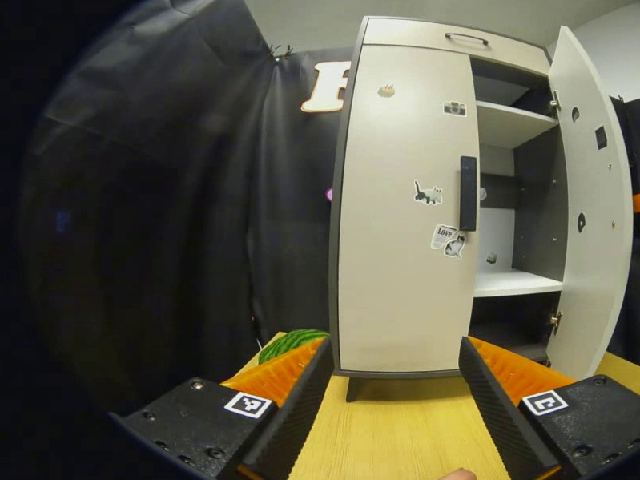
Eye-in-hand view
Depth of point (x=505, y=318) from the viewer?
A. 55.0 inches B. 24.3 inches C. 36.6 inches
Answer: B
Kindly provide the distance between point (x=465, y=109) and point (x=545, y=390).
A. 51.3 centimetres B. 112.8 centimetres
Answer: A
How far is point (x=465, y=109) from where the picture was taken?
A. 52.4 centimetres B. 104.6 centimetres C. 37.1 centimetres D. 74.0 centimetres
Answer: C
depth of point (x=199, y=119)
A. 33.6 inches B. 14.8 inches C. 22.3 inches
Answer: C
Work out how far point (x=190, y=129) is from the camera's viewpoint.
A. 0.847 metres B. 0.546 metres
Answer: B
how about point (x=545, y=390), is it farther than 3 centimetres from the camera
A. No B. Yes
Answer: B
